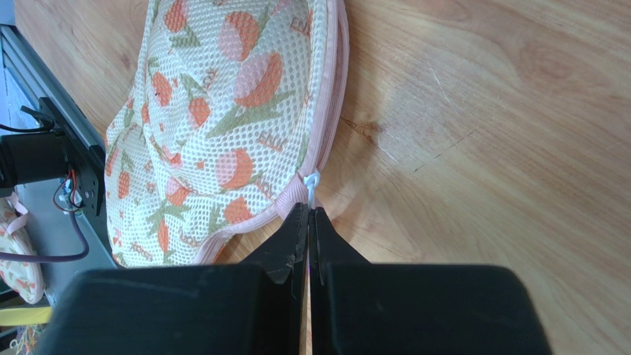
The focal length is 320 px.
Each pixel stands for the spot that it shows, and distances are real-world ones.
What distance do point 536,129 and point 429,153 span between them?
0.04 meters

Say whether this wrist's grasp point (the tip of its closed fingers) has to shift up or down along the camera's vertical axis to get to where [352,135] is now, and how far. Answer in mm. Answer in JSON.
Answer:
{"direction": "up", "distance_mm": 39}

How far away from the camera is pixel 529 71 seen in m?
0.12

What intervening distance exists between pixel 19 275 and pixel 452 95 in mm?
894

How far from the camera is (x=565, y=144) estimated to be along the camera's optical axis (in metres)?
0.11

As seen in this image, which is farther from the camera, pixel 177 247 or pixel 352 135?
pixel 177 247

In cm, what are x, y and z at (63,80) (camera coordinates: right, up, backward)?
(-32.6, 12.7, -41.4)

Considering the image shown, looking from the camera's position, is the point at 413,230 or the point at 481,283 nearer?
the point at 481,283

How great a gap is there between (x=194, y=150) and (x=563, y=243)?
180 mm

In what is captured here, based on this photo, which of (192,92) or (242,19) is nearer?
(242,19)

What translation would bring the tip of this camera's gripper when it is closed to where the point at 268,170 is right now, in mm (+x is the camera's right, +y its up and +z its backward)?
(-21, 20, -12)

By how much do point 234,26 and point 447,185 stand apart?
0.13 meters

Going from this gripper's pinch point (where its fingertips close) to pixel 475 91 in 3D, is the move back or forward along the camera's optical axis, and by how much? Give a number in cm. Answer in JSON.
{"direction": "back", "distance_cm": 2.1}

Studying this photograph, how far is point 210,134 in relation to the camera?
0.17 metres

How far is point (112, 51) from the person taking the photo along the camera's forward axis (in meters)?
0.31

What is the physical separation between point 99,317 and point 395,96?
142 millimetres

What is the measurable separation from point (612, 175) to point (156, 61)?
0.741 feet

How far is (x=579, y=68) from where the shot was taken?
10.8 centimetres

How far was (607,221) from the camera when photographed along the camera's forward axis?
0.365ft

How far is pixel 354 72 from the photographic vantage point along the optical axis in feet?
0.52

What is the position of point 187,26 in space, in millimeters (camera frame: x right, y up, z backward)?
(-68, 82, -172)

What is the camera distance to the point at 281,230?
0.11 m

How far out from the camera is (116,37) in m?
0.30

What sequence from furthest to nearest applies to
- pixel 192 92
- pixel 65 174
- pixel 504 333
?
1. pixel 65 174
2. pixel 192 92
3. pixel 504 333

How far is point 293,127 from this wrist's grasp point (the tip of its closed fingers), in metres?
0.04

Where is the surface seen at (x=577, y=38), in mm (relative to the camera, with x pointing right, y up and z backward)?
(90, 47, -107)

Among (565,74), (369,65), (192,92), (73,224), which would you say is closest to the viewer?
(565,74)
